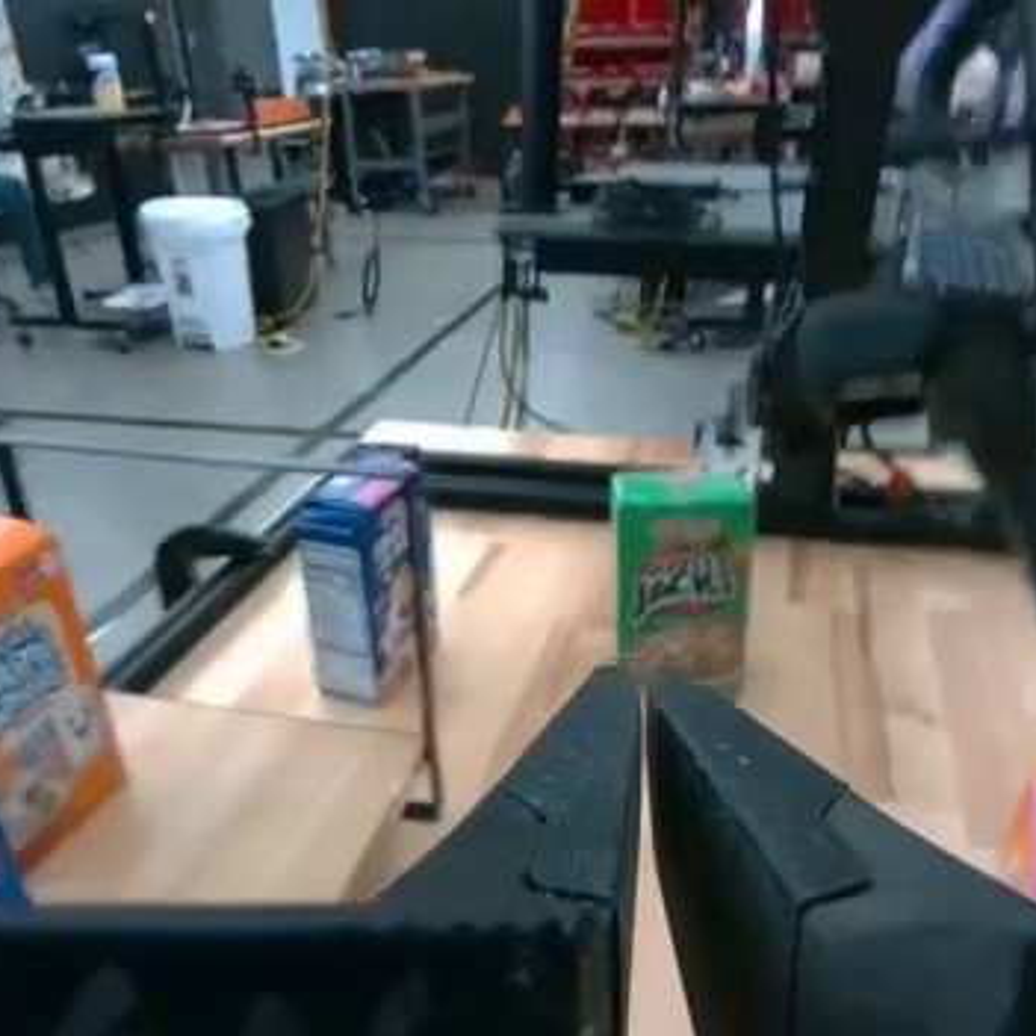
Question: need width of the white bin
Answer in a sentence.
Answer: The white bin has a width of 0.37 meters.

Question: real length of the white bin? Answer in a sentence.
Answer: Based on the photo, the length of the white bin is estimated at 0.61 meters.

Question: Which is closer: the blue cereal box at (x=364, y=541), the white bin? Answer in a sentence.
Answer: In the depth comparison of the blue cereal box at (x=364, y=541) and the white bin, the closer one is the blue cereal box.

